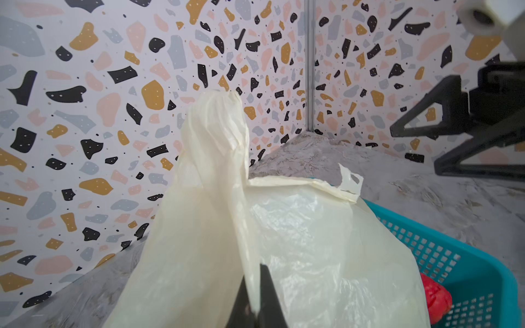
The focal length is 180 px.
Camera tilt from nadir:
56°
